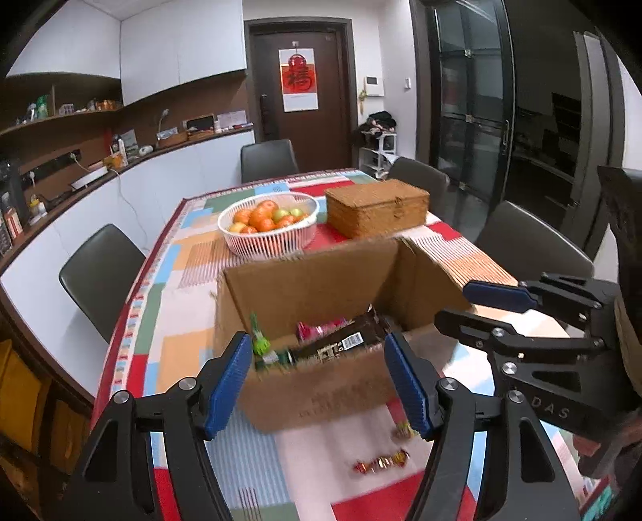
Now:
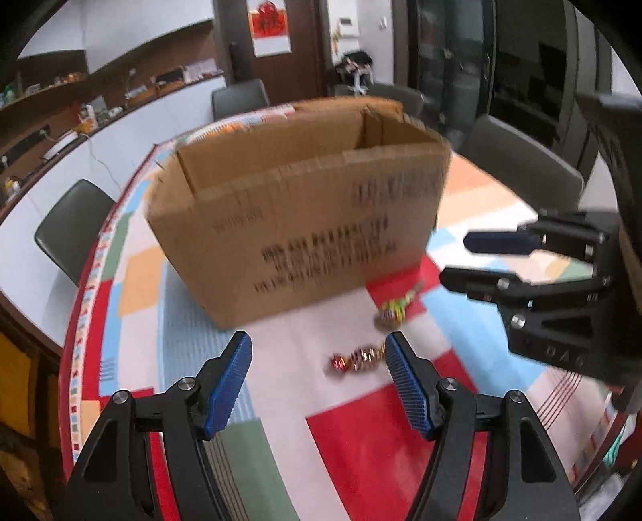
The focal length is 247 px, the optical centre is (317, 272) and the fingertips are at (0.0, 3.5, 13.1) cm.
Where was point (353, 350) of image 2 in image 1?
[373, 458]
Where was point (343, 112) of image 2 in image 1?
[380, 241]
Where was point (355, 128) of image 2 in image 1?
[390, 254]
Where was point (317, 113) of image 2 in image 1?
[356, 241]
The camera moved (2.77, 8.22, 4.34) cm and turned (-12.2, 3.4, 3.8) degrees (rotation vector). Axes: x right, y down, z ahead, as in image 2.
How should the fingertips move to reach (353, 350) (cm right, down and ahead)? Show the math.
Same point in image 1: (373, 458)
Lens distortion: too large to triangulate
Estimated depth: about 21.8 cm
Right of the camera: about 3.3 cm
Down from the camera: about 7.1 cm
Offset = (right, down, depth) - fingertips = (3.3, 7.1, 21.8) - (0.0, 3.5, 13.1) = (3.3, 3.6, 8.7) cm
Between the fingers? no
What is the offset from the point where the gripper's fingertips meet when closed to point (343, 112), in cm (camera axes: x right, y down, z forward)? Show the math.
Same point in image 1: (380, 241)
Lens distortion: too large to triangulate
Estimated depth: about 24.3 cm
Right of the camera: about 3.0 cm
Down from the camera: about -18.7 cm
Offset = (right, down, depth) - fingertips = (3.0, -18.7, 24.3) - (0.0, 3.5, 13.1) = (3.0, -22.2, 11.2) cm
Between the fingers? no
